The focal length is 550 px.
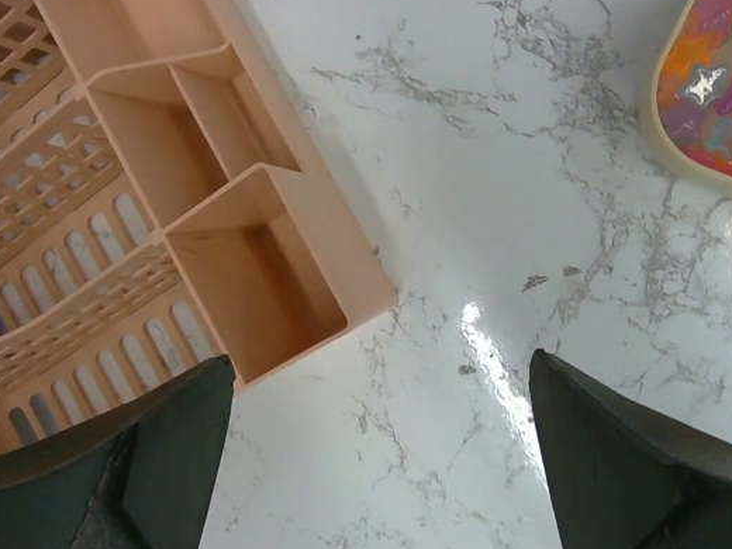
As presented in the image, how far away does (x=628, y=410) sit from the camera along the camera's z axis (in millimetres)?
98

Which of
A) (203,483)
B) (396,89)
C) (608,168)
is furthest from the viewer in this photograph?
(396,89)

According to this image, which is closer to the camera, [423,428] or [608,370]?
[608,370]

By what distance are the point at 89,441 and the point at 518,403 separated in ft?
0.855

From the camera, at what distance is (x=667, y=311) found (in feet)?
0.924

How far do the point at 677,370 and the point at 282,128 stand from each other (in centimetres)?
24.4

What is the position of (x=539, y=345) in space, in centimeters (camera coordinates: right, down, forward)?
(9.7, 4.0, 30.2)

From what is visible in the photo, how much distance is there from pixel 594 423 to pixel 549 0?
26.0 cm

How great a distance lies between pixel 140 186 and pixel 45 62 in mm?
166

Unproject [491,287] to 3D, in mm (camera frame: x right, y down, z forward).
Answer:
(71, 8, 308)

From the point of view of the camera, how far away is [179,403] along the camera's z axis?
0.110 m

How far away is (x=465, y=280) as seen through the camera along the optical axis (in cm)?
31.2

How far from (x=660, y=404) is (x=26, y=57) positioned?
0.427 m

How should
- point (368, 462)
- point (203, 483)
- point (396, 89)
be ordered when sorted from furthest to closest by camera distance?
point (368, 462) > point (396, 89) > point (203, 483)

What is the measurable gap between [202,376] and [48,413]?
13.74 inches

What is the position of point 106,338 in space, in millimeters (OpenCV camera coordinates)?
(-178, 44, 382)

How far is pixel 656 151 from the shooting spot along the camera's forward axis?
0.263 meters

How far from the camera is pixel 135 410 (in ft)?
0.334

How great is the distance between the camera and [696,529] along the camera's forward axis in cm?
6.7

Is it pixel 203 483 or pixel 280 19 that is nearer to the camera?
pixel 203 483

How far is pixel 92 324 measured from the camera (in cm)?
34.9

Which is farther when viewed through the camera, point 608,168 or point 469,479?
point 469,479

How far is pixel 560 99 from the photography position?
0.951 feet
